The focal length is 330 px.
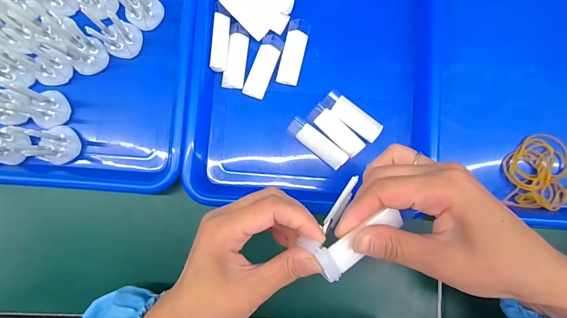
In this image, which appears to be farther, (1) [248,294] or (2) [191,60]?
(2) [191,60]

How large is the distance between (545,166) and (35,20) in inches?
21.21

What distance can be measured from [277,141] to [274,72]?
0.240ft

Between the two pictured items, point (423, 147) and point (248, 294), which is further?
point (423, 147)

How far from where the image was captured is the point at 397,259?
202 mm

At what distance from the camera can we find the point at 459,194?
188mm

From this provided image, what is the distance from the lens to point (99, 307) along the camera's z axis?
276 mm

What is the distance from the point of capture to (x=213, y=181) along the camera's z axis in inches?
13.47

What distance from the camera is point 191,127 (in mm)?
324

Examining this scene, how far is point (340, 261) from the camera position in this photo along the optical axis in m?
0.22

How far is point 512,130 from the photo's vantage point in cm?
44.9

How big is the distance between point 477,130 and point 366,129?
22.9 cm

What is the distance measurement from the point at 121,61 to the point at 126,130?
0.07 metres

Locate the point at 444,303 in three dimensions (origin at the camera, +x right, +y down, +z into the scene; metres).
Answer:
(0.171, 0.154, 0.354)

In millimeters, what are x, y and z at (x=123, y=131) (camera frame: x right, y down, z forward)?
(-167, -29, 348)

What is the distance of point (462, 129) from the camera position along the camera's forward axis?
0.47m

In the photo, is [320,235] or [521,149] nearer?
[320,235]

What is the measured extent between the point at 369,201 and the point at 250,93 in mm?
190

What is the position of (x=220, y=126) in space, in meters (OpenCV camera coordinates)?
(-0.066, -0.034, 0.348)

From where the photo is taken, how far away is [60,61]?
33.1cm

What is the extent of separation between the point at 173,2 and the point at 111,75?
103mm
